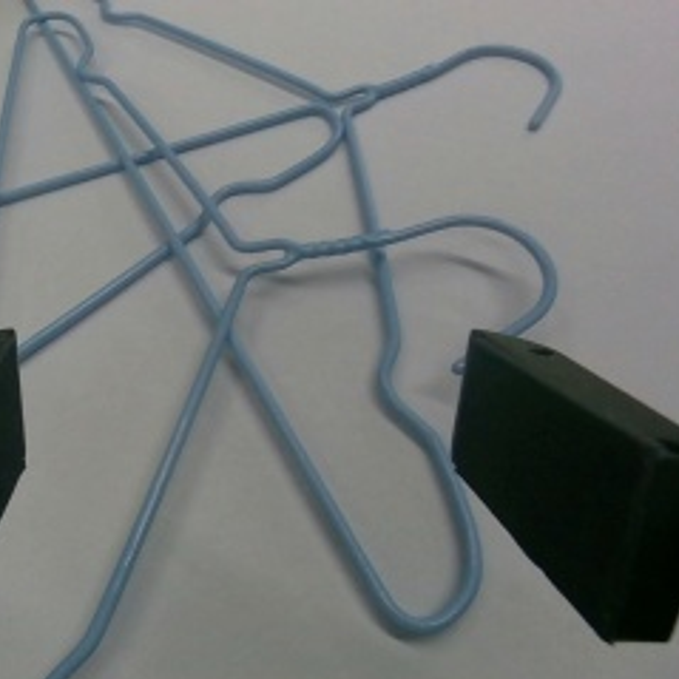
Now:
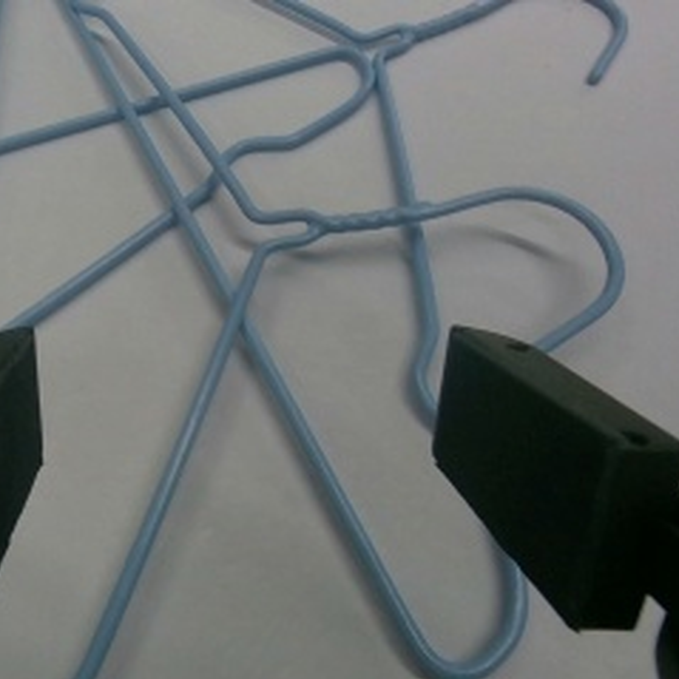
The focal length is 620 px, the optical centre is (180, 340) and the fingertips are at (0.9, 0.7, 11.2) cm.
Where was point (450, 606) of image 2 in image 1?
[415, 572]
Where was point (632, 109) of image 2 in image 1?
[566, 149]
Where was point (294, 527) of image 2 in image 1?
[276, 507]
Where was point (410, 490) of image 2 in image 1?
[380, 475]
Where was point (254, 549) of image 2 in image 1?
[242, 528]
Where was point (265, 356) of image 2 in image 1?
[250, 364]
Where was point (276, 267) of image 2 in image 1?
[258, 290]
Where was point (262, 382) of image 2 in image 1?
[248, 387]
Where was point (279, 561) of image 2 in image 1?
[264, 538]
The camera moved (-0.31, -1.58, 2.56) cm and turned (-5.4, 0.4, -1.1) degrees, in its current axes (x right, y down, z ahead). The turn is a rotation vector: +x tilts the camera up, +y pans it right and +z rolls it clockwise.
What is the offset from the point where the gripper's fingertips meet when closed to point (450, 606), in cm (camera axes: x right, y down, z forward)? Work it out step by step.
Match in image 1: (415, 572)
Lens distortion: small
With the camera's turn undone = (415, 572) rotated by (5.4, -0.4, 1.1) degrees = (399, 511)
Parallax in y = 511 - 606 = -95 px
Pixels from centre = 511 - 340 = 171 px
Depth = (focal length * move down - pixels from centre * move ahead) / parallax = (620 * (-1.58) - 171 * 2.56) / (-95) = (-979.6 - 437.76) / (-95) = -1417.36 / (-95) = 14.9 cm
Right of the camera = (x - centre x) * depth / focal length = (450 - 180) * 14.9 / 620 = 6.5 cm
Down from the camera = (y - centre y) * depth / focal length = (606 - 340) * 14.9 / 620 = 6.4 cm
Offset = (right, down, depth) - fingertips = (6.5, 6.4, 14.9) - (0.9, 0.7, 11.2) = (5.6, 5.7, 3.7) cm
Between the fingers? no
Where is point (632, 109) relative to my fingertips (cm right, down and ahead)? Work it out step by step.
Match in image 1: (566, 149)
Lens distortion: small
With the camera's turn undone = (566, 149) rotated by (5.4, -0.4, 1.1) degrees = (577, 92)
Parallax in x = 577 - 632 = -55 px
Pixels from centre = 577 - 180 = 397 px
Depth = (focal length * move right - pixels from centre * move ahead) / parallax = (620 * (-0.31) - 397 * 2.56) / (-55) = (-192.2 - 1016.32) / (-55) = -1208.52 / (-55) = 22.0 cm
Right of the camera: about 16.2 cm
Down from the camera: about -8.3 cm
Offset = (right, down, depth) - fingertips = (16.2, -8.3, 22.0) - (0.9, 0.7, 11.2) = (15.3, -9.0, 10.8) cm
Between the fingers? no
